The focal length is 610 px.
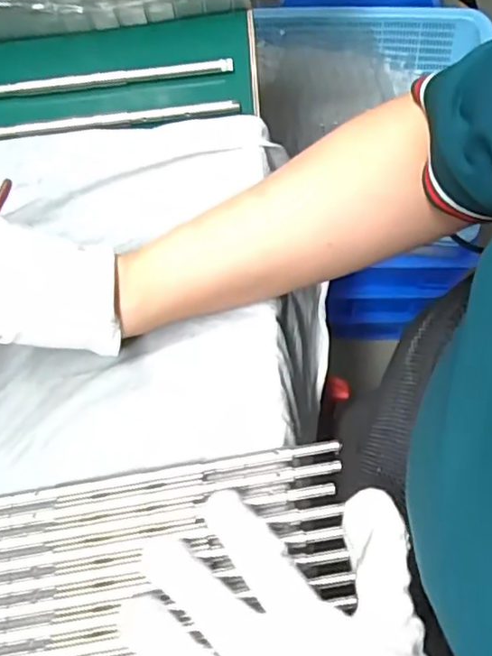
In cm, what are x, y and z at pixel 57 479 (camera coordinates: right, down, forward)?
(-9.5, 7.6, 31.9)

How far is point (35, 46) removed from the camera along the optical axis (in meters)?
0.421

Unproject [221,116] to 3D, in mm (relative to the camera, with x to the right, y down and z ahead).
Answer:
(-16, -136, 387)

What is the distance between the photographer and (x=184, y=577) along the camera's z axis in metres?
0.286

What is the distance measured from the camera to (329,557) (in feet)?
0.974

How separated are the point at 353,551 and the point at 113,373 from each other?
15.1 cm

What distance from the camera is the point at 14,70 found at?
16.42 inches

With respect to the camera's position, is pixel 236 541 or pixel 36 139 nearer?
pixel 236 541

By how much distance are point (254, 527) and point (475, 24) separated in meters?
0.699

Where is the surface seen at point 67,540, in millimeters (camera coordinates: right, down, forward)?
(-86, 103, 309)

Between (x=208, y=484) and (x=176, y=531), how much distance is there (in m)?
0.026

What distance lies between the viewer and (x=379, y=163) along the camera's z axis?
1.020 feet

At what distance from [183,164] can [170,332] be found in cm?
11.0

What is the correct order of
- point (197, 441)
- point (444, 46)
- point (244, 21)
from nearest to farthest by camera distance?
point (197, 441) → point (244, 21) → point (444, 46)

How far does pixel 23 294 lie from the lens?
28.5cm

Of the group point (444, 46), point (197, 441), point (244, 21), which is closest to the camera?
point (197, 441)

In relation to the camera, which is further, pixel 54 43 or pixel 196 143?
pixel 54 43

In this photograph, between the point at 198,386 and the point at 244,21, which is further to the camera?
the point at 244,21

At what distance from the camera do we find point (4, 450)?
330 millimetres

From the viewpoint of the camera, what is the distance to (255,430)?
325 mm

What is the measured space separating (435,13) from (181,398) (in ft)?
2.137

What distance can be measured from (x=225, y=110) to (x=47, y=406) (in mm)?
211

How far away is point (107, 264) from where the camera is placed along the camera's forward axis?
30.7cm
